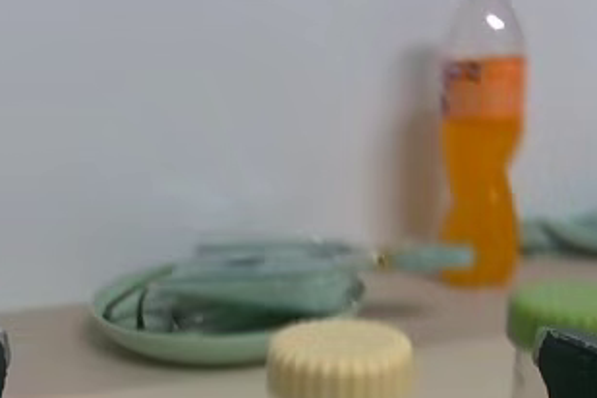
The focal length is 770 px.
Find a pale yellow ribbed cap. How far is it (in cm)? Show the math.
Pixel: (339, 364)
Edges: (267, 367), (412, 367)
Apparent span = 412 - 267 = 145 px
Physical span ≈ 3.2 cm
Distance = focal length × physical span / apparent span = 770 × 3.2 / 145 = 17.0 cm
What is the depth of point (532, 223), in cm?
67.1
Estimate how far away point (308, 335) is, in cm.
18.0
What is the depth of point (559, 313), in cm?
18.4
